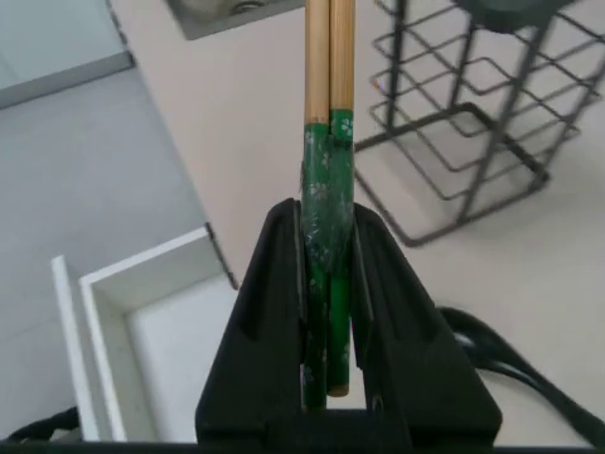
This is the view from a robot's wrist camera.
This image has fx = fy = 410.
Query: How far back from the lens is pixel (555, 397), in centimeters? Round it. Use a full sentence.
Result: Seen from the camera, pixel (555, 397) lies at a depth of 29 cm.
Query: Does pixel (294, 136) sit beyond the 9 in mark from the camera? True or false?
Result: true
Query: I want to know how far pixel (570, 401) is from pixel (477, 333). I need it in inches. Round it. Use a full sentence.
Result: distance from pixel (570, 401) to pixel (477, 333) is roughly 3 in
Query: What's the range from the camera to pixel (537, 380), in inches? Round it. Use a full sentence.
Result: Looking through the camera, pixel (537, 380) is about 12 in away.
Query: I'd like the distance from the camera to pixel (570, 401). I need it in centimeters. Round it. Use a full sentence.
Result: From the viewpoint of this photo, pixel (570, 401) is 29 cm away.
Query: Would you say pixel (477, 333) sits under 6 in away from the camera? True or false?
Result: false
